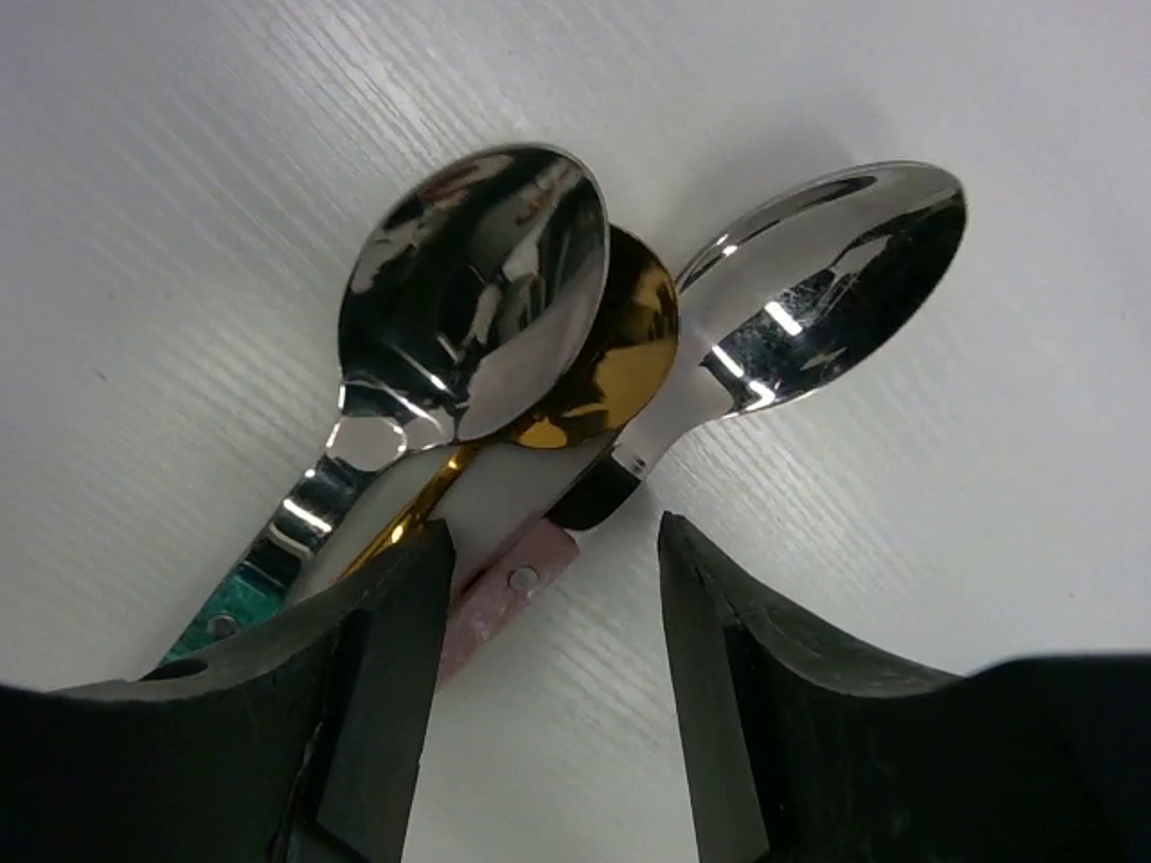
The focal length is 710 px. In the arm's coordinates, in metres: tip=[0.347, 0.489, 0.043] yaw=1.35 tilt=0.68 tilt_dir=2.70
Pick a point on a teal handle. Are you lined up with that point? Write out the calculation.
Teal handle: at (229, 608)
Where the gripper would land if lowered straight down: (554, 528)
Offset right in the image ~ -0.065 m
Offset up in the image ~ -0.011 m
Image right, in the arm's axes = (cos(yaw), sin(yaw)) = (cos(1.35), sin(1.35)) = (0.219, 0.976)
Image up, in the arm's axes = (-sin(yaw), cos(yaw)) = (-0.976, 0.219)
Move = offset right * image right + offset up * image up = -0.065 * (0.219, 0.976) + (-0.011) * (-0.976, 0.219) = (-0.003, -0.066) m
Goal = tip + move = (0.347, 0.489) + (-0.003, -0.066) = (0.344, 0.423) m
Distance to move = sqrt((-0.003)**2 + (-0.066)**2) = 0.066 m
Lined up (within 0.02 m)? 0.066 >= 0.02, so no
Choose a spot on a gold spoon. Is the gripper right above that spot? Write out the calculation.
Gold spoon: at (612, 360)
Where the gripper would land if lowered straight down: (554, 528)
Offset right in the image ~ 0.009 m
Offset up in the image ~ 0.037 m
Image right, in the arm's axes = (cos(yaw), sin(yaw)) = (cos(1.35), sin(1.35)) = (0.219, 0.976)
Image up, in the arm's axes = (-sin(yaw), cos(yaw)) = (-0.976, 0.219)
Move = offset right * image right + offset up * image up = 0.009 * (0.219, 0.976) + 0.037 * (-0.976, 0.219) = (-0.034, 0.017) m
Goal = tip + move = (0.347, 0.489) + (-0.034, 0.017) = (0.313, 0.506) m
Distance to move = sqrt((-0.034)**2 + 0.017**2) = 0.038 m
Lined up (within 0.02 m)? 0.038 >= 0.02, so no
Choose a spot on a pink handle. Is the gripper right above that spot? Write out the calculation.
Pink handle: at (513, 585)
Where the gripper would land if lowered straight down: (554, 528)
Offset right in the image ~ -0.010 m
Offset up in the image ~ -0.011 m
Image right, in the arm's axes = (cos(yaw), sin(yaw)) = (cos(1.35), sin(1.35)) = (0.219, 0.976)
Image up, in the arm's axes = (-sin(yaw), cos(yaw)) = (-0.976, 0.219)
Move = offset right * image right + offset up * image up = -0.010 * (0.219, 0.976) + (-0.011) * (-0.976, 0.219) = (0.009, -0.012) m
Goal = tip + move = (0.347, 0.489) + (0.009, -0.012) = (0.356, 0.477) m
Distance to move = sqrt(0.009**2 + (-0.012)**2) = 0.015 m
Lined up (within 0.02 m)? 0.015 < 0.02, so yes
